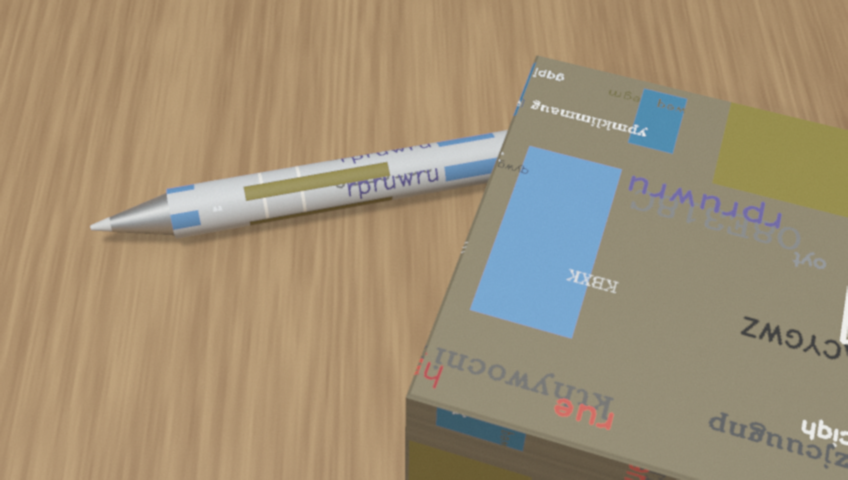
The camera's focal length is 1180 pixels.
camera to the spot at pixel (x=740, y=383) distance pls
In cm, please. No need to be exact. Maybe 23 centimetres.
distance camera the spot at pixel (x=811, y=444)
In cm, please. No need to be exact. Close to 22 centimetres.
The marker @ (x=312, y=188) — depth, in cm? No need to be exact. Its depth is about 32 centimetres.
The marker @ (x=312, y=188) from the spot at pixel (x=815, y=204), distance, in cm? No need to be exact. I'd say 13 centimetres.
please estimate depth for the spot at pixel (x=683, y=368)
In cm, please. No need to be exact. Looks like 23 centimetres.
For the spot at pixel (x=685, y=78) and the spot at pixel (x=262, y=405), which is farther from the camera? The spot at pixel (x=685, y=78) is further away.
